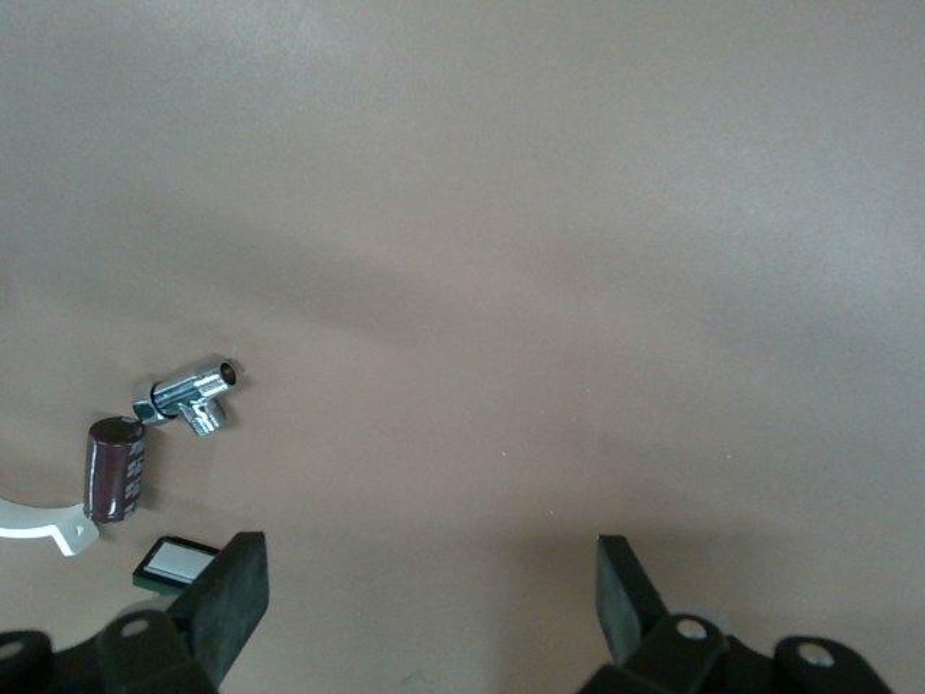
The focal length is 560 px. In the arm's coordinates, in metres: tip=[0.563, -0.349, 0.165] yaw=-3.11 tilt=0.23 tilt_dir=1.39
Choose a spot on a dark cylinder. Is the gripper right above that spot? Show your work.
Dark cylinder: pixel (116, 467)
Spot straight below the gripper: (463, 369)
Gap right in the image ≈ -0.212 m
Gap up in the image ≈ -0.056 m
Image right, in the arm's axes = (cos(yaw), sin(yaw)) = (cos(-3.11), sin(-3.11)) = (-1.000, -0.032)
Image up, in the arm's axes = (-sin(yaw), cos(yaw)) = (0.032, -1.000)
Move = gap right × image right + gap up × image up = -0.212 × (-1.000, -0.032) + (-0.056) × (0.032, -1.000) = (0.210, 0.063) m
Target = tip + move = (0.563, -0.349) + (0.210, 0.063) = (0.773, -0.286) m
Distance to move = √(0.210² + 0.063²) = 0.219 m
Lined up (within 0.02 m)? 0.219 ≥ 0.02, so no
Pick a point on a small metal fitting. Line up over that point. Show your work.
Small metal fitting: pixel (195, 398)
Spot straight below the gripper: (463, 369)
Gap right in the image ≈ -0.155 m
Gap up in the image ≈ -0.012 m
Image right, in the arm's axes = (cos(yaw), sin(yaw)) = (cos(-3.11), sin(-3.11)) = (-1.000, -0.032)
Image up, in the arm's axes = (-sin(yaw), cos(yaw)) = (0.032, -1.000)
Move = gap right × image right + gap up × image up = -0.155 × (-1.000, -0.032) + (-0.012) × (0.032, -1.000) = (0.155, 0.017) m
Target = tip + move = (0.563, -0.349) + (0.155, 0.017) = (0.718, -0.332) m
Distance to move = √(0.155² + 0.017²) = 0.156 m
Already lined up (within 0.02 m)? 0.156 ≥ 0.02, so no
